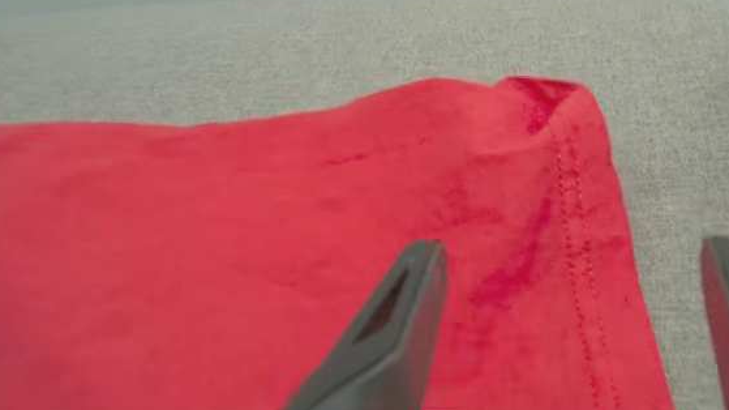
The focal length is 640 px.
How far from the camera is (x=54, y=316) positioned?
0.604ft

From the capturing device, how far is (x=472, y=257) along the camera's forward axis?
0.16m

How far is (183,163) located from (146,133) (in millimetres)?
23

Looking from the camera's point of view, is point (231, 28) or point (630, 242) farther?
point (231, 28)

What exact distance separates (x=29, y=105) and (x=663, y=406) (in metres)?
0.27

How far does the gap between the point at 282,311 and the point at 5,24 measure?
0.31 meters

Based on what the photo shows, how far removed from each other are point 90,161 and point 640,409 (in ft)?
0.58

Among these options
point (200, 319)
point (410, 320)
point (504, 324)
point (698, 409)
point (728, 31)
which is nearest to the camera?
point (410, 320)

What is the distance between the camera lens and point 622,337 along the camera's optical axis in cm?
14.2

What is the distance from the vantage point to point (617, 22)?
0.897ft

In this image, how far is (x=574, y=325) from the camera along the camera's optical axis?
0.15 m

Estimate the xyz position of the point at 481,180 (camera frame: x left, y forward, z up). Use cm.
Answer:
(-3.1, 17.1, 0.6)

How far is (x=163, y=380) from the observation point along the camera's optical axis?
0.16 meters

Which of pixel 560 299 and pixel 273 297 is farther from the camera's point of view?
pixel 273 297

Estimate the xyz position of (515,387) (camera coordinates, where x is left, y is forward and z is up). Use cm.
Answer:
(-3.3, 14.0, -4.1)

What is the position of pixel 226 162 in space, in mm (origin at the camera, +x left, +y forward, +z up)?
(41, 218, 13)

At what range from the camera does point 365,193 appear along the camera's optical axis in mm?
192

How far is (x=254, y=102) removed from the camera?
0.27m

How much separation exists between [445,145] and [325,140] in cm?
4.3

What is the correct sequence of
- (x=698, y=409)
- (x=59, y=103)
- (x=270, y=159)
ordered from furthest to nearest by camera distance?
1. (x=59, y=103)
2. (x=270, y=159)
3. (x=698, y=409)

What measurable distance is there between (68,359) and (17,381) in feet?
0.04

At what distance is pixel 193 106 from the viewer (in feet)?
0.89

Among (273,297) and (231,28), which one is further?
(231,28)
